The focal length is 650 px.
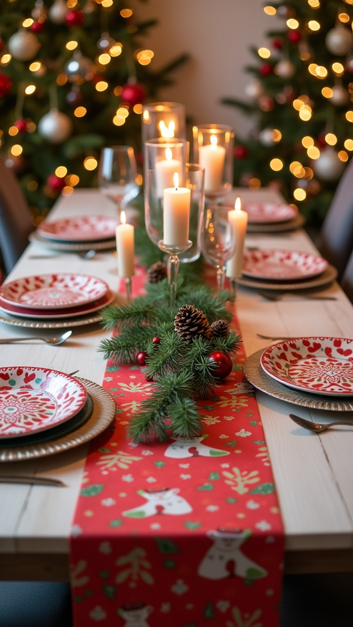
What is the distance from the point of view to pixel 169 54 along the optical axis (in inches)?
147

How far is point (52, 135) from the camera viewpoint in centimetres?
309

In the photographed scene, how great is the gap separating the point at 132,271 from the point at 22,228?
883mm

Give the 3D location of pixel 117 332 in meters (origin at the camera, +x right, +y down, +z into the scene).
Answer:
(-0.12, 0.04, 1.27)

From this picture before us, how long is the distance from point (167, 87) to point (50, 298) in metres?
2.73

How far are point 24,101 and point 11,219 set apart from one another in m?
1.45

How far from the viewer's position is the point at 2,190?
2064 millimetres

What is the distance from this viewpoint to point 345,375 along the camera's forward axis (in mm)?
1076

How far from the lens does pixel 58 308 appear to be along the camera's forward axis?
1.31 m

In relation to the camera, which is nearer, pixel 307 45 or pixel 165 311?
pixel 165 311

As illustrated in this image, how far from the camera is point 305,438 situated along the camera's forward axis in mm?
925

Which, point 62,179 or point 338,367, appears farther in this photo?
point 62,179

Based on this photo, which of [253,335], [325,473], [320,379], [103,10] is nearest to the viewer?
[325,473]

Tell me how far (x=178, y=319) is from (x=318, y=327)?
0.37 m

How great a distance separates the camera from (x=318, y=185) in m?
3.50

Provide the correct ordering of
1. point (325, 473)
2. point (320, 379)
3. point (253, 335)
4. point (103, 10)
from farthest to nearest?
point (103, 10) > point (253, 335) > point (320, 379) > point (325, 473)

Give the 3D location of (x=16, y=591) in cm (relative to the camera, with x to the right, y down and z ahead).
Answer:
(-27, 47, 108)

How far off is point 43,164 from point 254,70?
4.20 feet

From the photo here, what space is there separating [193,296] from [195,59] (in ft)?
9.44

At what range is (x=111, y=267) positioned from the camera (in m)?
1.69

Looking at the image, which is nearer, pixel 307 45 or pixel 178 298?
pixel 178 298

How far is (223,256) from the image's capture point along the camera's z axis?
1.35 metres

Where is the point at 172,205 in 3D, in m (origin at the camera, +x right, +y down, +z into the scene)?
(-0.01, -0.19, 1.15)
